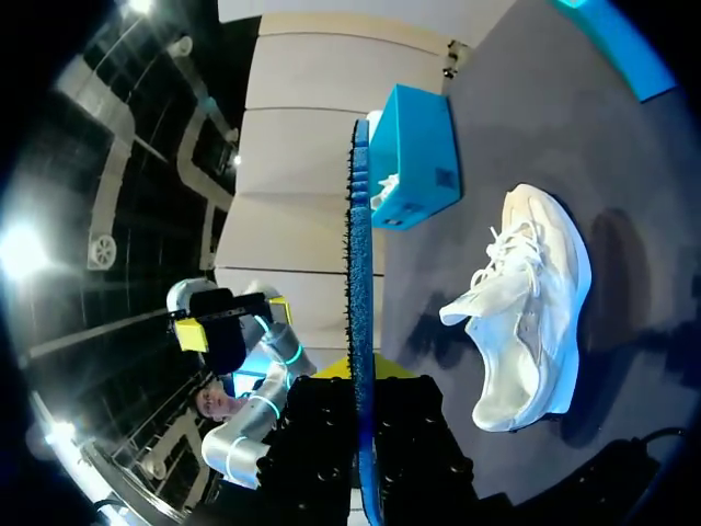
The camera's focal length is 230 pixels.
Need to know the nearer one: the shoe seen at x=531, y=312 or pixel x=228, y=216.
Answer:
The shoe seen at x=531, y=312.
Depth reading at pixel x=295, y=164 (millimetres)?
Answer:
Around 1815 mm.
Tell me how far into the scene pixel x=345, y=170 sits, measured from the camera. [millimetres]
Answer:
Around 1907 mm.
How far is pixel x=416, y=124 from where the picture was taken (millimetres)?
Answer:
Around 425 mm.
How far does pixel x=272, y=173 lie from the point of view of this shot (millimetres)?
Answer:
Around 1813 mm.
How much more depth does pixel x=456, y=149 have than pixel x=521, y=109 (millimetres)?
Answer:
Around 210 mm.
